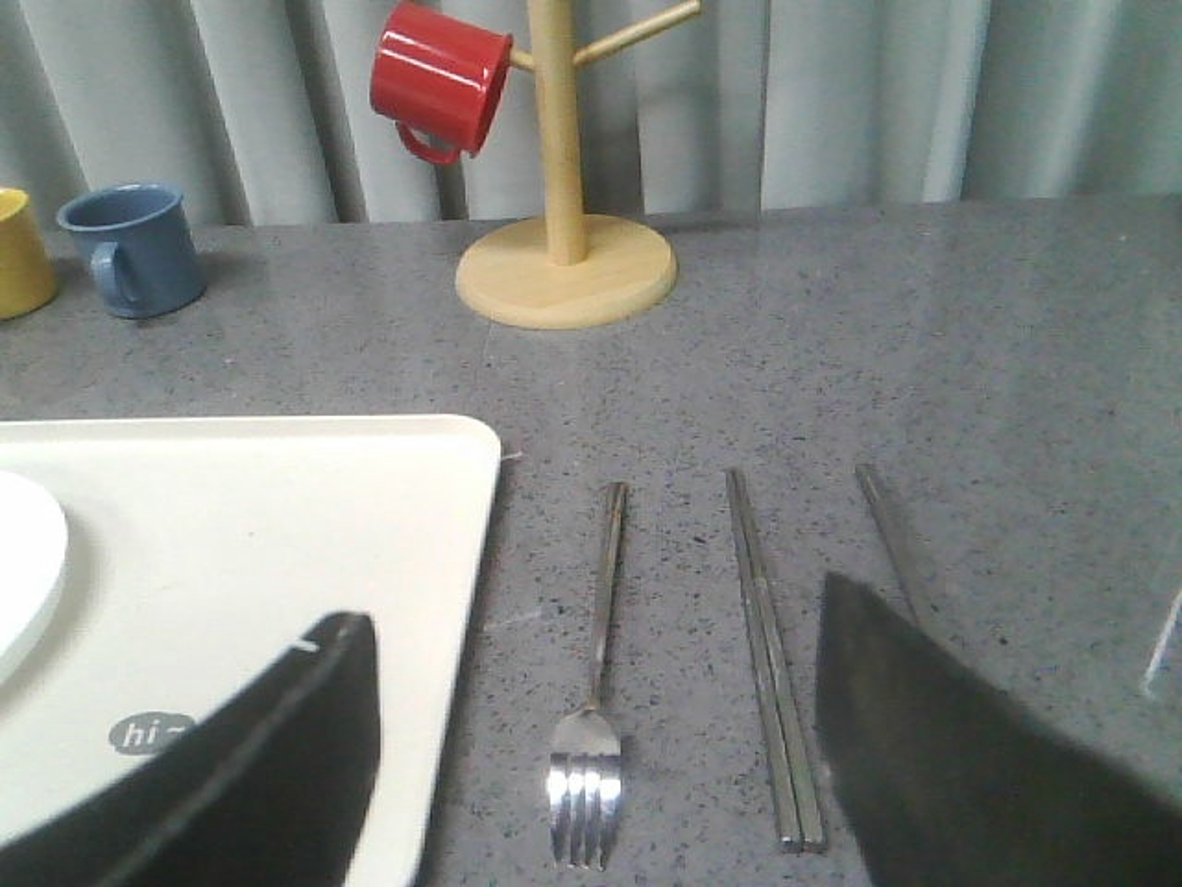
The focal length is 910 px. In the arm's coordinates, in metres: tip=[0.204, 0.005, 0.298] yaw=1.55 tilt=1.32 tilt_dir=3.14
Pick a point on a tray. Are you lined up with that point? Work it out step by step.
Tray: pixel (224, 531)
Going straight down, the gripper lands: below the image
Gap right in the image ≈ -0.190 m
Gap up in the image ≈ 0.242 m
Image right, in the arm's axes = (cos(yaw), sin(yaw)) = (cos(1.55), sin(1.55)) = (0.021, 1.000)
Image up, in the arm's axes = (-sin(yaw), cos(yaw)) = (-1.000, 0.021)
Move = gap right * image right + gap up * image up = -0.190 * (0.021, 1.000) + 0.242 * (-1.000, 0.021) = (-0.246, -0.185) m
New position = tip + move = (0.204, 0.005) + (-0.246, -0.185) = (-0.042, -0.180) m
Distance to move = sqrt((-0.246)^2 + (-0.185)^2) = 0.308 m
Lined up (within 0.02 m)? 0.308 >= 0.02, so no
